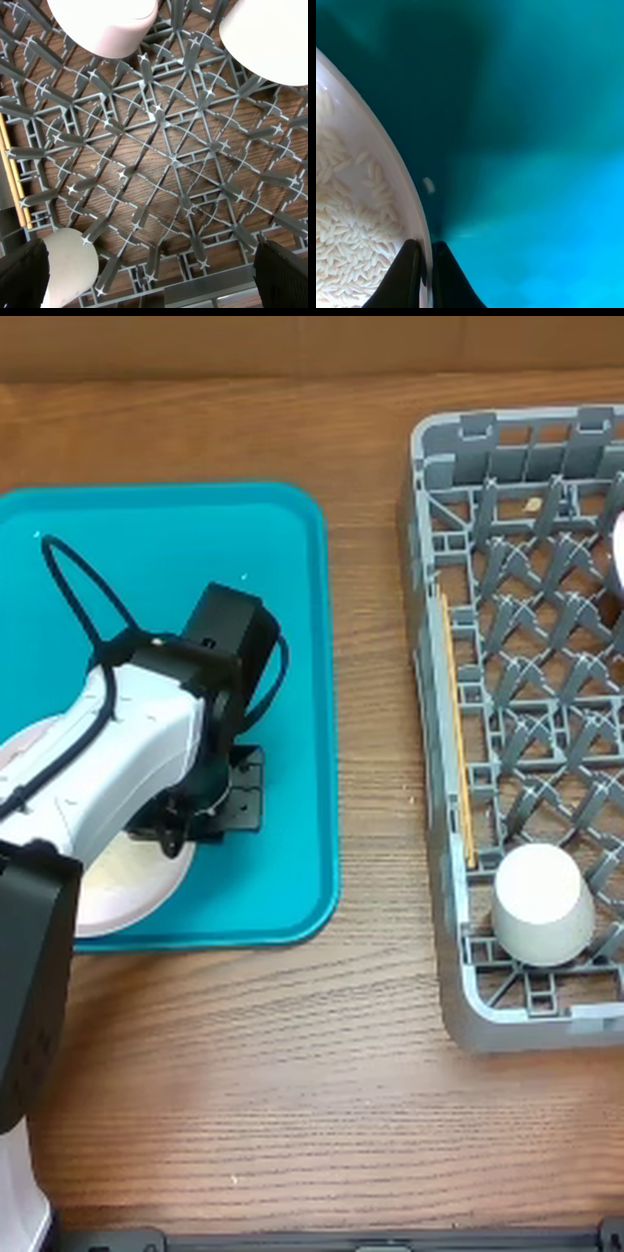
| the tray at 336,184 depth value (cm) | 8 |
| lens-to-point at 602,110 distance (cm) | 8 |
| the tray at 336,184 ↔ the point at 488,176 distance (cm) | 5 |
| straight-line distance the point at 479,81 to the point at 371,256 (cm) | 7 |
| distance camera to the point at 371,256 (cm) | 9 |
